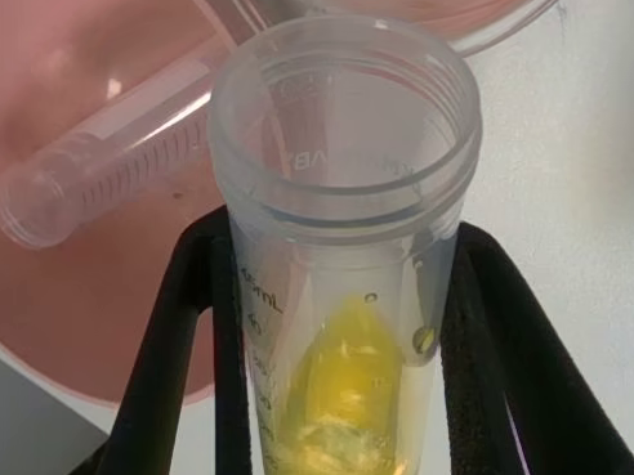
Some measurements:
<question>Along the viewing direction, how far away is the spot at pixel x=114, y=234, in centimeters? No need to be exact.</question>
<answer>31 centimeters</answer>
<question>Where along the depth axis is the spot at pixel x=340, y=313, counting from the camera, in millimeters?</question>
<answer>111 millimeters</answer>
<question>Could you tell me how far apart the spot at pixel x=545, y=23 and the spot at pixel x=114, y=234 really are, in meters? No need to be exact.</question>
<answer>0.17 meters</answer>
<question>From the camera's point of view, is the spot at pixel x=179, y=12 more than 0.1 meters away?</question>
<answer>yes</answer>
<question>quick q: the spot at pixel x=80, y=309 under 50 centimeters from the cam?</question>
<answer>yes</answer>
